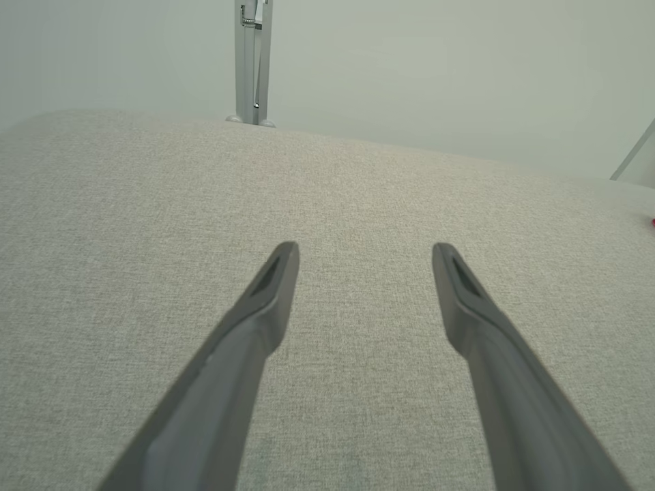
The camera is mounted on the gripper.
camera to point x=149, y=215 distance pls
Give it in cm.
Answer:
The camera is 26.8 cm from point x=149, y=215.
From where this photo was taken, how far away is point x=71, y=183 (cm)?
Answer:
I'd say 28.9 cm.
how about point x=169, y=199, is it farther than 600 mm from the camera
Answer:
Nope
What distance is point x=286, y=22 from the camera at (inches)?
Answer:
It's roughly 23.7 in from the lens.
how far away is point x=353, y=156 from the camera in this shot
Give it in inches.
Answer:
It's about 15.6 in away.
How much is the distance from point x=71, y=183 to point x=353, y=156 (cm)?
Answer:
Estimated: 27.5 cm.
